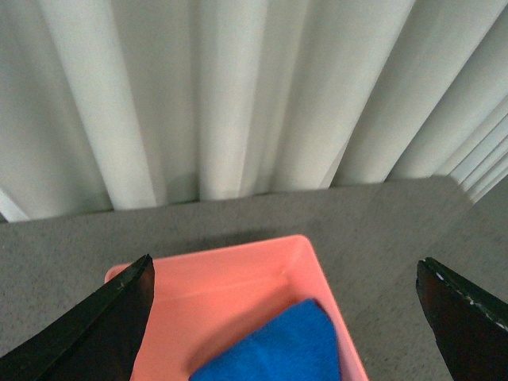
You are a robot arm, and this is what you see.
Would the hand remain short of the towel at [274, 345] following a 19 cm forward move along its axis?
No.

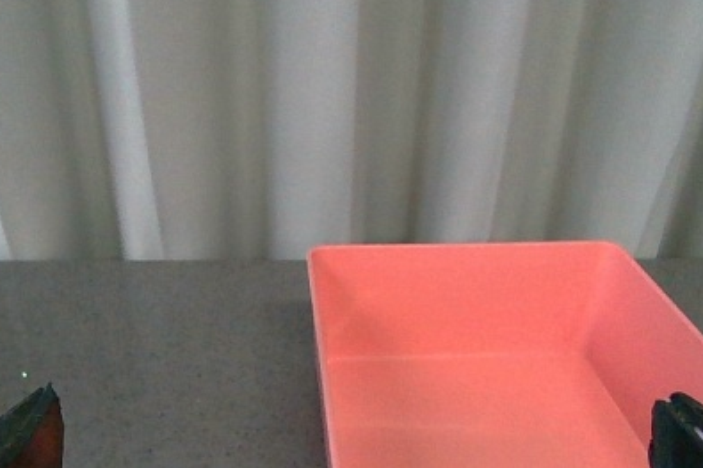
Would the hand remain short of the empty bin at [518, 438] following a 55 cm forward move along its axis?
No.

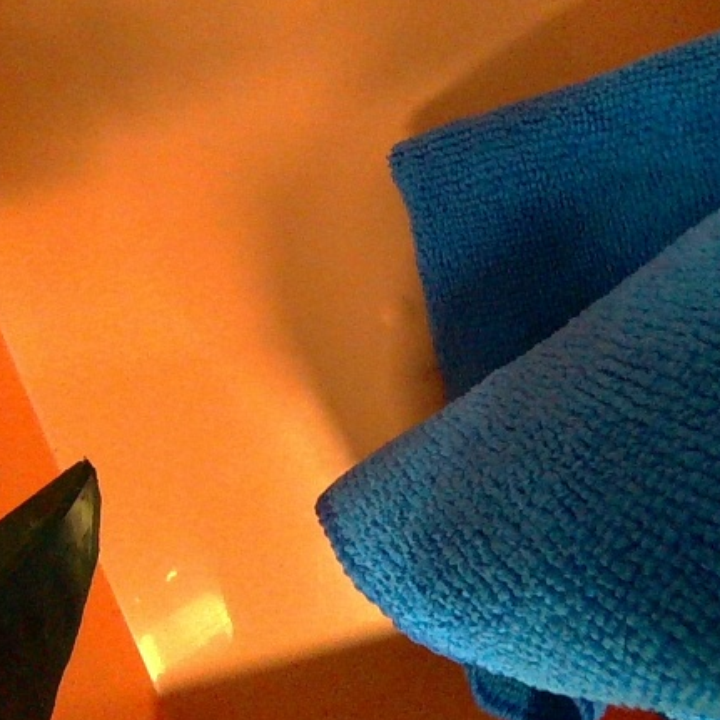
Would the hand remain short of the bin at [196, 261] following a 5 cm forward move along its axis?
Yes.

